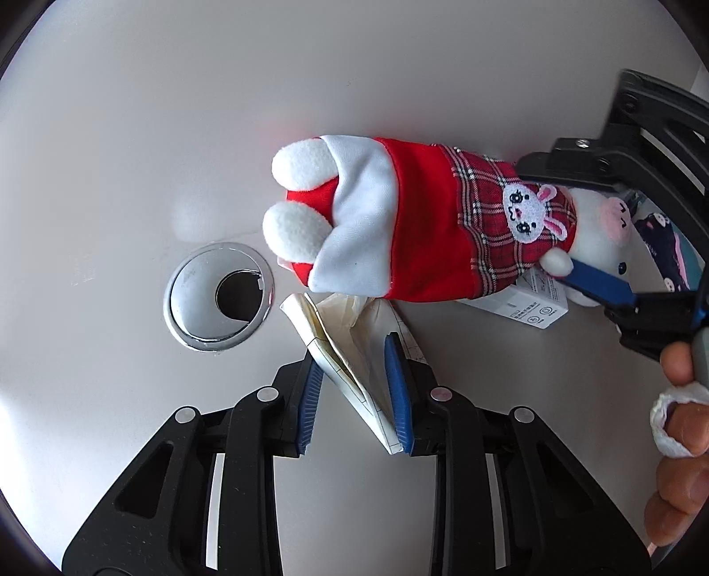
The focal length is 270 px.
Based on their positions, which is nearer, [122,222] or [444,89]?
[444,89]

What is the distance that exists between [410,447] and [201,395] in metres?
0.108

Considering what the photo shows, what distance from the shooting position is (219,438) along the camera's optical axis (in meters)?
0.060

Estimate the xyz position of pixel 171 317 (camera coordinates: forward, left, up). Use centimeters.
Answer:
(13.3, 10.7, -2.0)

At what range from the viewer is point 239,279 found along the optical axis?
0.149 metres

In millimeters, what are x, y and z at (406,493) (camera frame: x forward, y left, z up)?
(105, -26, -105)

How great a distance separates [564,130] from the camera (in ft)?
0.422

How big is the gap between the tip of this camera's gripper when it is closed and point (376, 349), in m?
0.011

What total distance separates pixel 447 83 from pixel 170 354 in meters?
0.201

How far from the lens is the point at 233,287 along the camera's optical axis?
147 mm

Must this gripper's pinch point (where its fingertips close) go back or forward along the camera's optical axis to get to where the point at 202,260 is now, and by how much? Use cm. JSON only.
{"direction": "forward", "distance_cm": 2.0}

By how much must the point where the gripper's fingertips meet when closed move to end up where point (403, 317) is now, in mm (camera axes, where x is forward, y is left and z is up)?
(22, -27, 15)

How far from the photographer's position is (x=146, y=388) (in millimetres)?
110

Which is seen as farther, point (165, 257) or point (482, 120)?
point (165, 257)

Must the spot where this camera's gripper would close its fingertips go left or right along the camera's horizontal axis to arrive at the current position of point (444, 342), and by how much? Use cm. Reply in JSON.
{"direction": "right", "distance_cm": 5.1}

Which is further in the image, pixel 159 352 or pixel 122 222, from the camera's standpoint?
pixel 122 222

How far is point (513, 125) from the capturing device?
0.123m

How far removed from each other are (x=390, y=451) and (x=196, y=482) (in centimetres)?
8.2

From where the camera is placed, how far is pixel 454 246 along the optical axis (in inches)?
4.63

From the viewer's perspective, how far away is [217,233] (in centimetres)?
16.2

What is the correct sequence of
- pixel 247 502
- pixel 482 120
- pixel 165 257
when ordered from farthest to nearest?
1. pixel 165 257
2. pixel 482 120
3. pixel 247 502

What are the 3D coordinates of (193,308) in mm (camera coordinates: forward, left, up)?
(137, 92, -14)

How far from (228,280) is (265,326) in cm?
3.7

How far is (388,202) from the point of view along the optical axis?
0.357ft

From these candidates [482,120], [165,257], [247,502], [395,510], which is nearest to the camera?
[247,502]

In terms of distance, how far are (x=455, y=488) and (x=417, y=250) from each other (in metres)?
0.093
